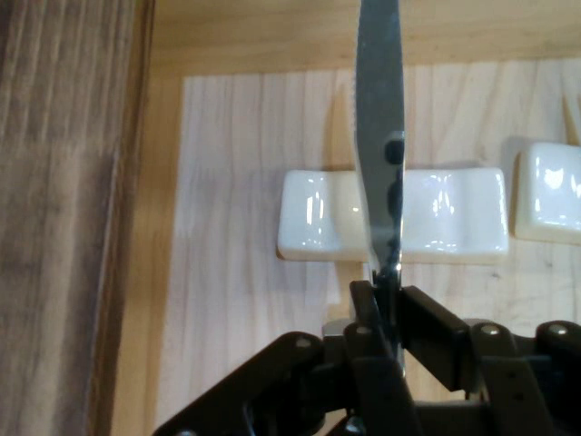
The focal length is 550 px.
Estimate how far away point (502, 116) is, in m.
0.276
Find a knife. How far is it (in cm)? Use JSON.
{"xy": [379, 123], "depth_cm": 16.4}
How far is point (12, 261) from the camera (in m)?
0.185
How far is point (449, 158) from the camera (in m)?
0.276
